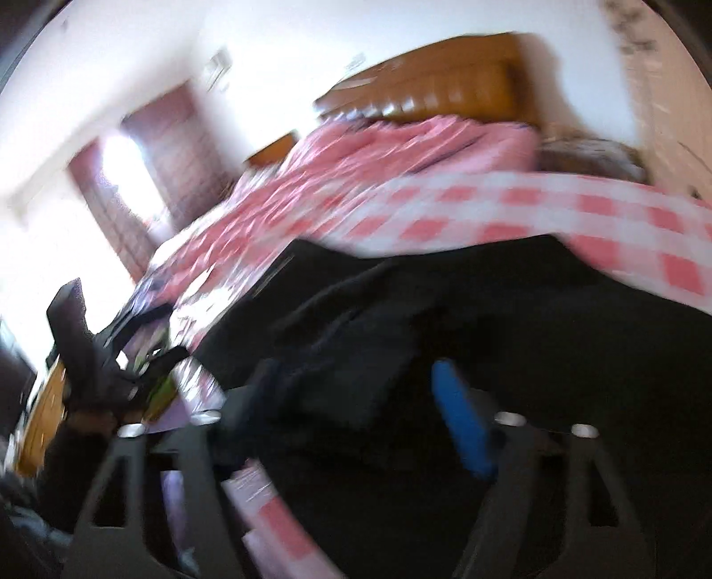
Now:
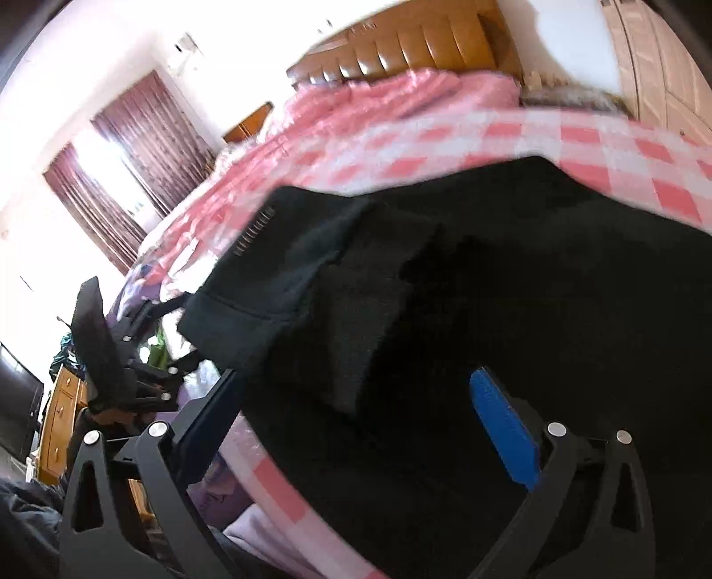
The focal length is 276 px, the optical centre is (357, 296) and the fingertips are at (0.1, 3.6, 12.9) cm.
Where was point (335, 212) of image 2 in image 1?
[349, 273]
